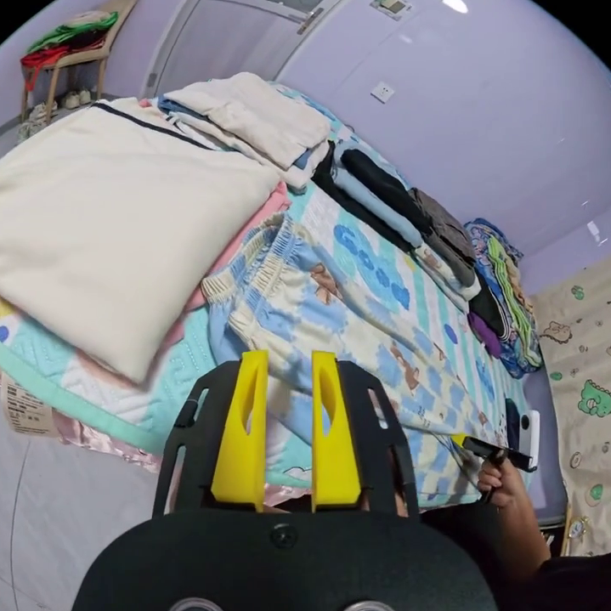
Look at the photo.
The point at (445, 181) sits 1.501 meters from the camera.
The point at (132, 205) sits 0.169 meters from the camera.
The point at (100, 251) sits 0.137 meters from the camera.
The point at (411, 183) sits 1.583 meters from the camera.
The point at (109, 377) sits 0.160 meters from the camera.
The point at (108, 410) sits 0.151 meters from the camera.
